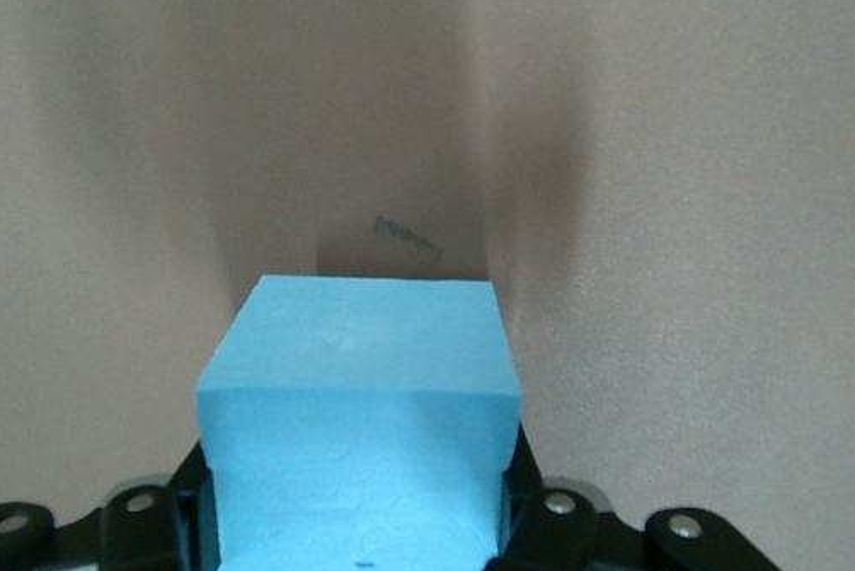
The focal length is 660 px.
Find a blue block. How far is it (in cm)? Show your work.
Position in the image: (360, 397)
Edge pixels: (203, 447), (513, 447)
Apparent size = 513 - 203 = 310 px
Real size: about 5.6 cm
Depth = focal length * real size / apparent size = 660 * 5.6 / 310 = 11.9 cm
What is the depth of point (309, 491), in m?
0.121
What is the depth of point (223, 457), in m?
0.120
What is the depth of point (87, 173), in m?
0.187
